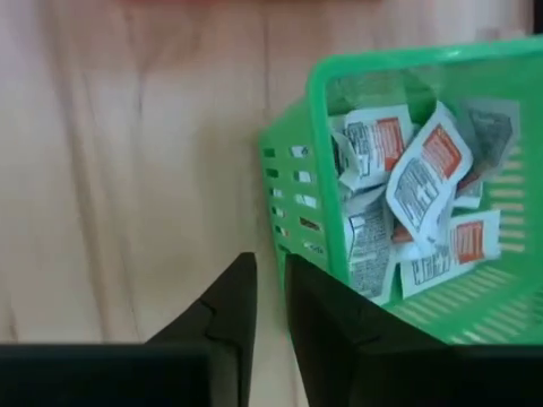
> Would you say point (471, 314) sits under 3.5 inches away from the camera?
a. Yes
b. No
b
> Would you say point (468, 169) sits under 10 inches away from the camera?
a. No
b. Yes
b
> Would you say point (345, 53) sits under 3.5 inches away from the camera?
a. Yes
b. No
b
